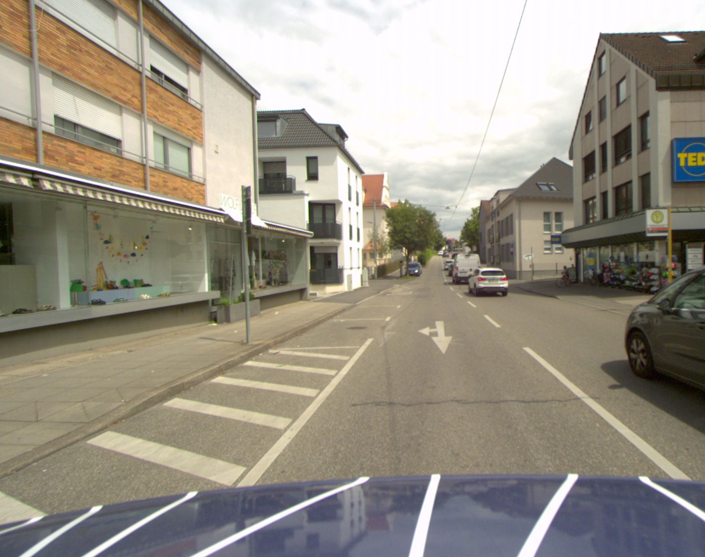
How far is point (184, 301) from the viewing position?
11.2 meters

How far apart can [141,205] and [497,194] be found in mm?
46631

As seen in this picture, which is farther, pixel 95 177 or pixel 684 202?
pixel 684 202

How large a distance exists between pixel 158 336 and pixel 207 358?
302cm

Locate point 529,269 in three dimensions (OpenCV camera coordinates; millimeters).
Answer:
(17709, -860, 37418)

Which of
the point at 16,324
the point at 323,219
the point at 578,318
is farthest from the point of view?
the point at 323,219

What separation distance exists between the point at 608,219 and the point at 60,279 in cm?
2621

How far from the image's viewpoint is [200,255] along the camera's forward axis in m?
13.1

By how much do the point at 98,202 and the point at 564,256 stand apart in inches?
1545

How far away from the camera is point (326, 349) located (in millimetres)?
9267

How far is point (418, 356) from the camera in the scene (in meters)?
7.81

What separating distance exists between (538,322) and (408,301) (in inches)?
402

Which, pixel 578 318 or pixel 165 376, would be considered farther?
pixel 578 318

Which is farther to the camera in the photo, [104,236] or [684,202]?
[684,202]

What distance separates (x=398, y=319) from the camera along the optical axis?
46.3 feet

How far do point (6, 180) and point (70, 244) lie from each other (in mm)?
3153

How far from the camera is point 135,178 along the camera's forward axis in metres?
13.6

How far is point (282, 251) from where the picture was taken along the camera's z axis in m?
20.3

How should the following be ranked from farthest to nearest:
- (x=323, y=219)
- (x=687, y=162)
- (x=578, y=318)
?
(x=323, y=219) > (x=687, y=162) > (x=578, y=318)

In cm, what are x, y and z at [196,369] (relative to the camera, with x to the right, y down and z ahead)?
(-246, 150, 749)

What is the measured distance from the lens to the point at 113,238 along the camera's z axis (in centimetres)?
1103

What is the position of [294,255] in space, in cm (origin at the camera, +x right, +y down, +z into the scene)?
(-244, -108, 2023)

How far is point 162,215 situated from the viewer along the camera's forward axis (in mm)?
9999
